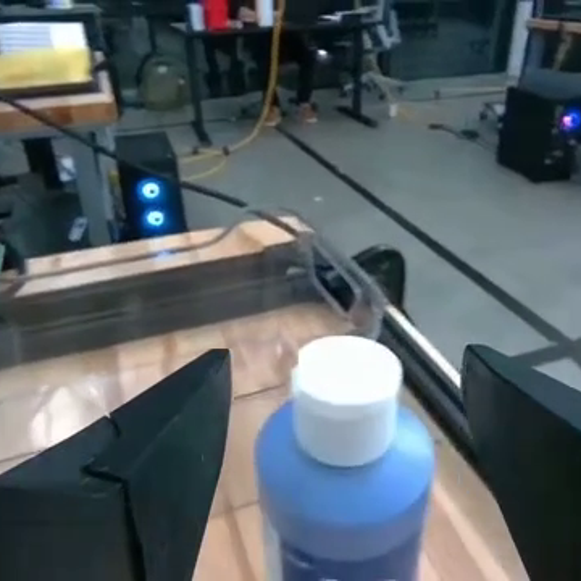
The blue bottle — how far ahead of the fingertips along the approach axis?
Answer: 0.5 in.
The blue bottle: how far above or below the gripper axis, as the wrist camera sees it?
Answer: The blue bottle is 1.2 in down.
